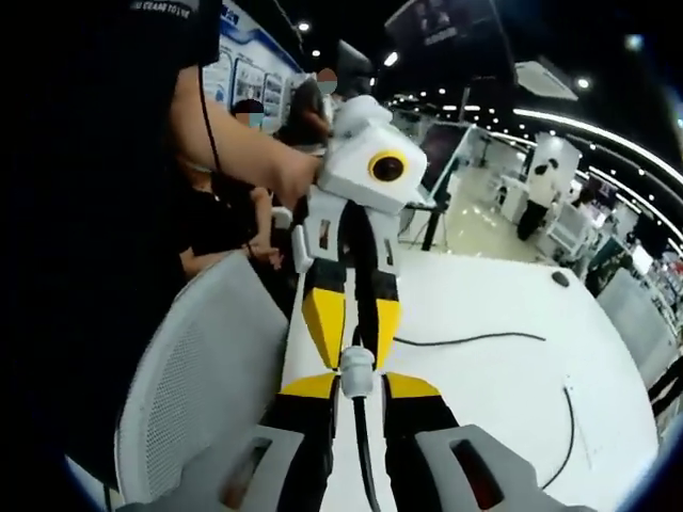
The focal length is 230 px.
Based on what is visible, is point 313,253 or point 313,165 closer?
point 313,253

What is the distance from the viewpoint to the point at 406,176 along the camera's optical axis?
6.03 inches

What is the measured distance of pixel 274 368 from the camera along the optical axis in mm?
330

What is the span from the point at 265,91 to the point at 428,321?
329.5 centimetres

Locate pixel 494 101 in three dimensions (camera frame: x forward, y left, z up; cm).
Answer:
(340.6, -333.6, 379.9)

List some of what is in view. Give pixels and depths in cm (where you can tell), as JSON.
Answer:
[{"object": "black cable", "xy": [363, 449]}, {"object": "gland", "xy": [354, 371], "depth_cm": 11.9}]

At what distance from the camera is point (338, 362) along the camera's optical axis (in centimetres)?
12.9

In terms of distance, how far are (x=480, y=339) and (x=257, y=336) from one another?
427 mm

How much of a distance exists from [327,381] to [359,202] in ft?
0.446

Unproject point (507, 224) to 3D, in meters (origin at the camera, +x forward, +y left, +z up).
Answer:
(3.296, -2.790, 0.722)

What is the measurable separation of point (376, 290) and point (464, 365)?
12.51 inches

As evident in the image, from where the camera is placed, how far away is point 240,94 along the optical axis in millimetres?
1695

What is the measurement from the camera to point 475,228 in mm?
2877

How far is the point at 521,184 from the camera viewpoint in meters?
3.025

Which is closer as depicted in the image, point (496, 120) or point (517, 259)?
point (517, 259)

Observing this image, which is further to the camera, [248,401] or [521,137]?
[521,137]

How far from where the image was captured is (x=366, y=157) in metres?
0.141

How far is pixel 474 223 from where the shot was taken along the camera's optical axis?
9.919 feet
